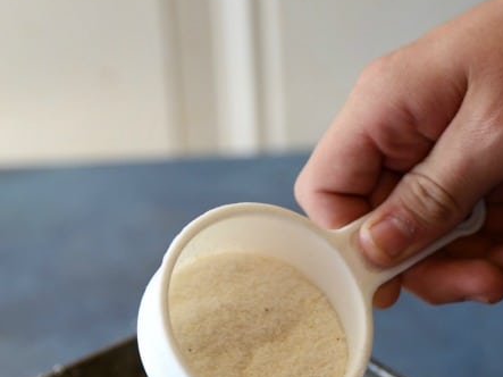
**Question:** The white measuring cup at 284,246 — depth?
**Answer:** ~55.6 centimeters

